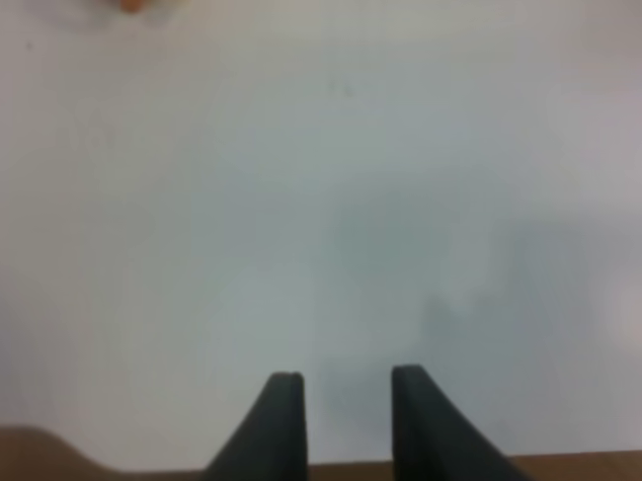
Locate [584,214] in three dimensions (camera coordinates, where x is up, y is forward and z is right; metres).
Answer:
(0.015, 0.350, 0.150)

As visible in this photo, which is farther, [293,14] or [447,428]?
[293,14]

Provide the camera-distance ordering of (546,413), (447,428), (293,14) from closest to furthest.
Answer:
(447,428)
(546,413)
(293,14)

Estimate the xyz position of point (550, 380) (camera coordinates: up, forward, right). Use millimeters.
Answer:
(-72, 317, 118)

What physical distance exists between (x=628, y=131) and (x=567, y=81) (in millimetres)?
47

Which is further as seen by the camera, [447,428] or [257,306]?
[257,306]

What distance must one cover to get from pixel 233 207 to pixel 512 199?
0.16 m

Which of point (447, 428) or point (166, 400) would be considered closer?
point (447, 428)

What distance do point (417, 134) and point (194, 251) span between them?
15.1cm

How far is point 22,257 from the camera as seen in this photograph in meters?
0.35

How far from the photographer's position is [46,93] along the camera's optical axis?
392 mm

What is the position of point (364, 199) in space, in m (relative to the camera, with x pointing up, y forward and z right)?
(0.024, 0.359, 0.025)

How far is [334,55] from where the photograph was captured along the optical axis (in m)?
0.40

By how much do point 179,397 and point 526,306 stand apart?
192 mm

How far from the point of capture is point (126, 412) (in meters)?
0.32

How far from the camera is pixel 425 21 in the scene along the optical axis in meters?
0.40

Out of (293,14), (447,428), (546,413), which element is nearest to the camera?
(447,428)

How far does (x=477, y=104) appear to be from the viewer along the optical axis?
379 mm

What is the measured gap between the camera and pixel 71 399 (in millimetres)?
326

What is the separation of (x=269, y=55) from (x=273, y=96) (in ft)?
0.10

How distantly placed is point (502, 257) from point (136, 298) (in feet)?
0.68

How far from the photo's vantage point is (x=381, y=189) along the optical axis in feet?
1.18

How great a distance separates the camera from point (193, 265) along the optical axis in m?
0.35
